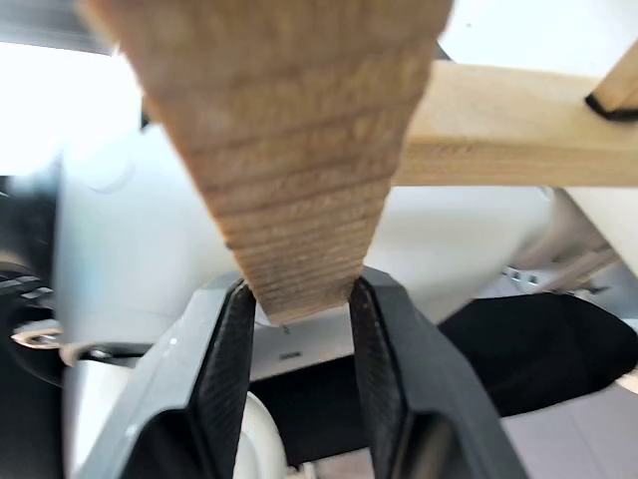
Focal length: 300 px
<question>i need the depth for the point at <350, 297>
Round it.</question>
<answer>10 centimetres</answer>
